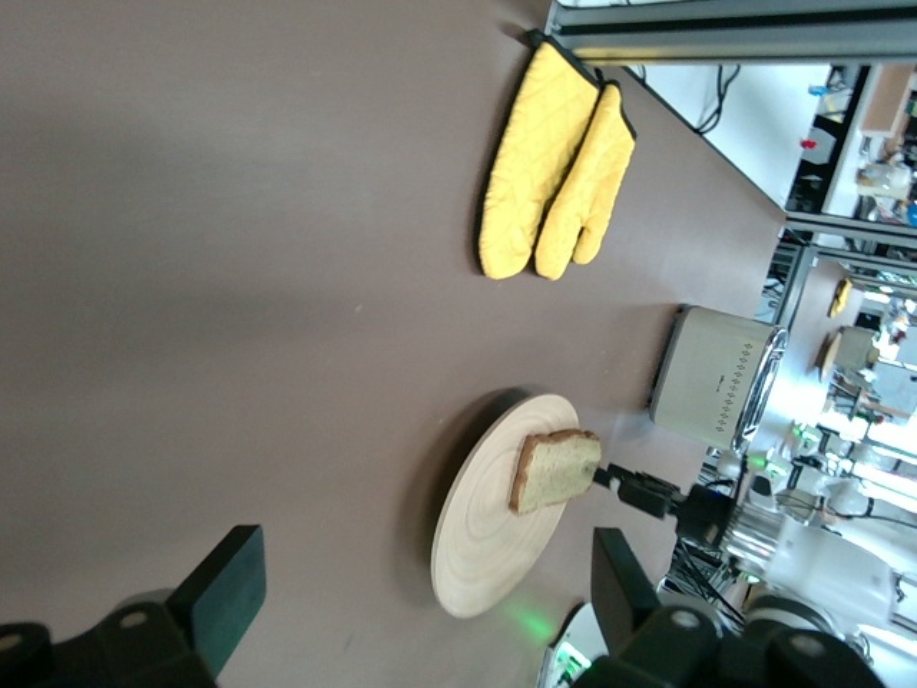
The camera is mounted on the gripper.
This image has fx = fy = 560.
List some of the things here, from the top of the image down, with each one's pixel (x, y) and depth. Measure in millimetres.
1. yellow oven mitt: [552, 109], 554 mm
2. yellow oven mitt: [575, 225], 632 mm
3. round wooden plate: [482, 549], 718 mm

